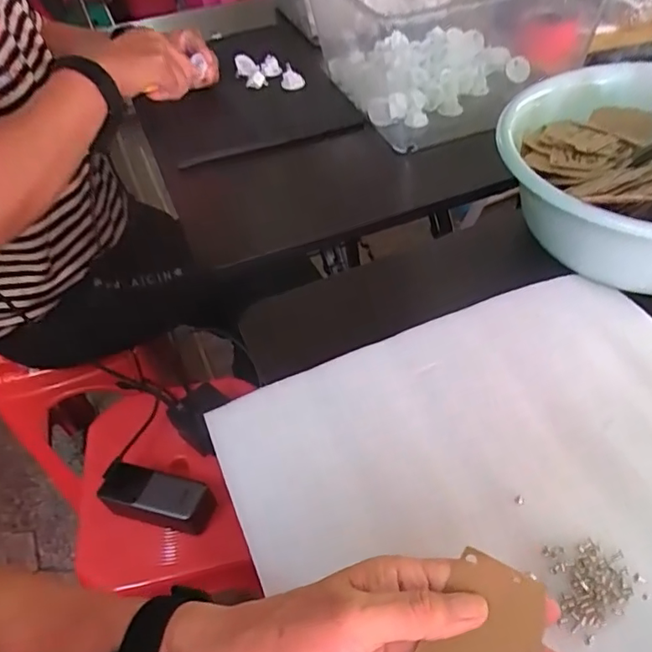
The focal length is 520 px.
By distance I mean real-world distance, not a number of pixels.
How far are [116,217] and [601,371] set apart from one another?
0.80 meters

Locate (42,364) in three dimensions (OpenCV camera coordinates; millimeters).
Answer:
(-472, 79, 953)

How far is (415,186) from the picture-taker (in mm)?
736

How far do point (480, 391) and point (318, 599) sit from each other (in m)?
0.22

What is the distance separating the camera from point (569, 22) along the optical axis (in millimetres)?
937

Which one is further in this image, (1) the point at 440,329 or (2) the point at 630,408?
(1) the point at 440,329

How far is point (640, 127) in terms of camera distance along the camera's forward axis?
0.57 m

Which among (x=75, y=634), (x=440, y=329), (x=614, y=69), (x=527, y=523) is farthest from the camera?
(x=614, y=69)

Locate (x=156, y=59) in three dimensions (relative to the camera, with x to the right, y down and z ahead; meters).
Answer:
(-0.189, -0.298, 0.705)

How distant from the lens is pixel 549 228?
0.46 meters

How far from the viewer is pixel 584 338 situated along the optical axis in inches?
16.36

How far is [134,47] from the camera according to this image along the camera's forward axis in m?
0.70

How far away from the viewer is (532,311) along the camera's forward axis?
0.44 metres

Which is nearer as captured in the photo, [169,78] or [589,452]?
[589,452]

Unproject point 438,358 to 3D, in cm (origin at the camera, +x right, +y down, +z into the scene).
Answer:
(9.2, 2.9, 40.9)

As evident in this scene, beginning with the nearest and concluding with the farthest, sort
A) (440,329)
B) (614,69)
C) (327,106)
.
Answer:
(440,329) → (614,69) → (327,106)

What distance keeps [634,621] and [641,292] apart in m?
0.29

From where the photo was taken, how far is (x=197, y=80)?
2.722 feet

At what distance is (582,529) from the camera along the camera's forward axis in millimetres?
303

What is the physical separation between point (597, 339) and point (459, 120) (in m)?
0.44

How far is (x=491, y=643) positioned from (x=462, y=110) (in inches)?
27.94

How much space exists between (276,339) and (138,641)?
13.31 inches

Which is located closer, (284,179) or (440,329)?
(440,329)
